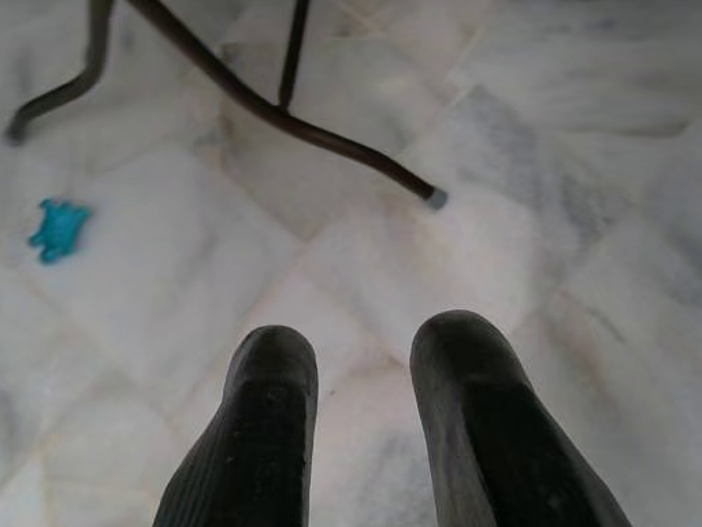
**Let me know the depth of the small blue scrap. Say it as you would aloud.**
Seventy-seven centimetres

**To grasp the small blue scrap, what opening width is needed? Say it as you would aloud.**
Six centimetres

**Depth estimate for the black desk leg, please. Say it as you would aloud.**
Sixty-two centimetres

**Estimate the actual length of the small blue scrap. Say it as you would aloud.**
Ten centimetres

